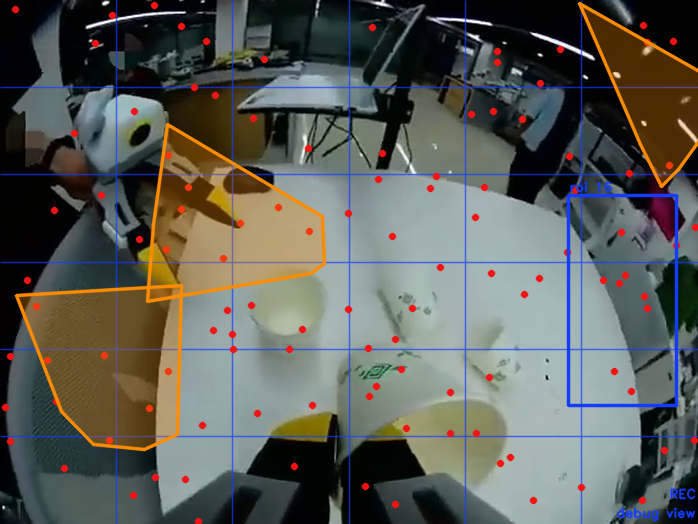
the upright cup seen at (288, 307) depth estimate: 23cm
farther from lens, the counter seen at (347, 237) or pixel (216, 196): The counter seen at (347, 237)
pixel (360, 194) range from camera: 50cm
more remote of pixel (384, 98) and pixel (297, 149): Pixel (297, 149)
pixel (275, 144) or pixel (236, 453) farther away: Pixel (275, 144)
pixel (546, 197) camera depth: 234cm
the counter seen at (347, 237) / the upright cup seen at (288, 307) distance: 21cm
